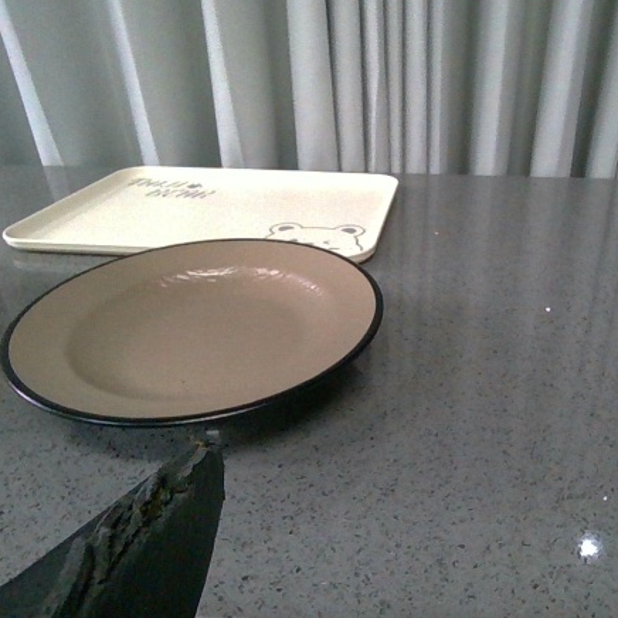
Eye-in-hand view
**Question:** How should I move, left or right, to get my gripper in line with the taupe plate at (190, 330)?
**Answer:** left

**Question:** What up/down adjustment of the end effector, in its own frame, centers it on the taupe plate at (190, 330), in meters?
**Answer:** down 0.125

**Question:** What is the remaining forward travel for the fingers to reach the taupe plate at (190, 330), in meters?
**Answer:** 0.260

